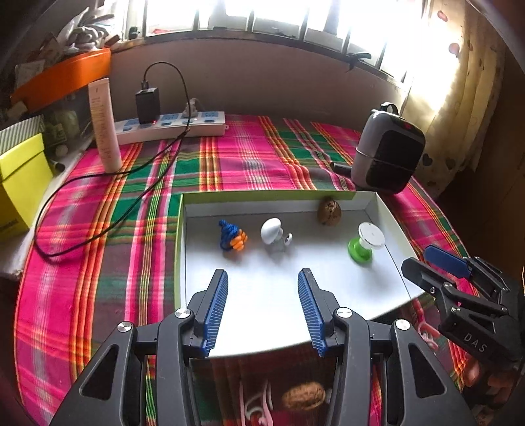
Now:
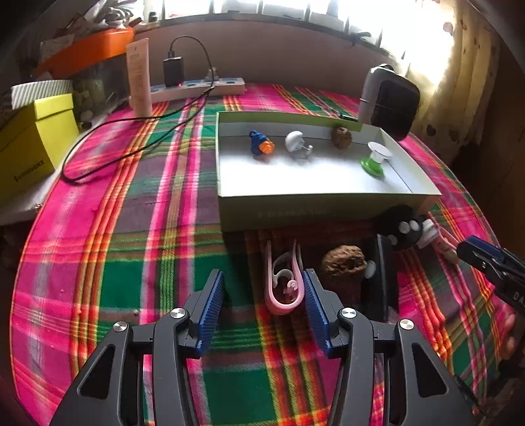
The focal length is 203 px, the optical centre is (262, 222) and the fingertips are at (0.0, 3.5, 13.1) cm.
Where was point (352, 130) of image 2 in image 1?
[343, 200]
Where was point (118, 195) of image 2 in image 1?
[88, 293]
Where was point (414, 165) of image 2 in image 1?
[407, 243]
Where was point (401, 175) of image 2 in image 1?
[393, 253]
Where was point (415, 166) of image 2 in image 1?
[408, 245]
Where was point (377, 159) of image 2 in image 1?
[366, 246]
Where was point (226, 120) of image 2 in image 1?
[194, 200]
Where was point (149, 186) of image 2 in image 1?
[116, 289]
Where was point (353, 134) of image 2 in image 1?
[344, 204]
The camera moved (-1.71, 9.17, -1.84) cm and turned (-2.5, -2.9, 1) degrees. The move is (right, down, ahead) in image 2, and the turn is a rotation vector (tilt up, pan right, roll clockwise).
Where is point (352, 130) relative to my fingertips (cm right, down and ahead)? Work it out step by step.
In image 1: (343, 200)
Lens distortion: too large to triangulate
Depth ≈ 24.7 cm
Right of the camera ≈ 12.9 cm
Down from the camera ≈ -13.2 cm
Offset = (right, down, depth) − fingertips = (12.9, -13.2, 24.7) − (0.0, 3.5, 13.1) = (12.9, -16.7, 11.6) cm
Would the fingertips close on that exact spot? no
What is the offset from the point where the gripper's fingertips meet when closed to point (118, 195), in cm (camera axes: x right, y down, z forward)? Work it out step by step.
In image 1: (88, 293)
Lens distortion: too large to triangulate
Depth ≈ 16.0 cm
Right of the camera ≈ -14.1 cm
Down from the camera ≈ -2.6 cm
Offset = (right, down, depth) − fingertips = (-14.1, -2.6, 16.0) − (0.0, 3.5, 13.1) = (-14.1, -6.1, 2.9) cm
Would the fingertips close on that exact spot? no
